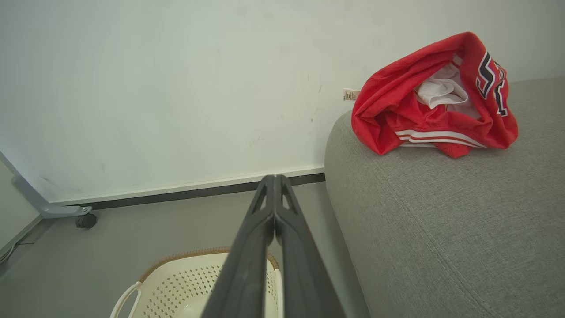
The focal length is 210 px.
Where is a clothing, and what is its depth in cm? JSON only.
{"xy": [430, 104], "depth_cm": 28.8}
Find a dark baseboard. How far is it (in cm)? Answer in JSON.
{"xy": [299, 180], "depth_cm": 81.2}
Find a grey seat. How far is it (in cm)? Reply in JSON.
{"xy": [452, 222], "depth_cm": 23.4}
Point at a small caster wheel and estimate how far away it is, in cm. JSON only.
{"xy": [85, 222], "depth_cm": 76.9}
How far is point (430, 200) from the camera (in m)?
0.263
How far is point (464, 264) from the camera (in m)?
0.206
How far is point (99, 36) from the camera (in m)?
0.534
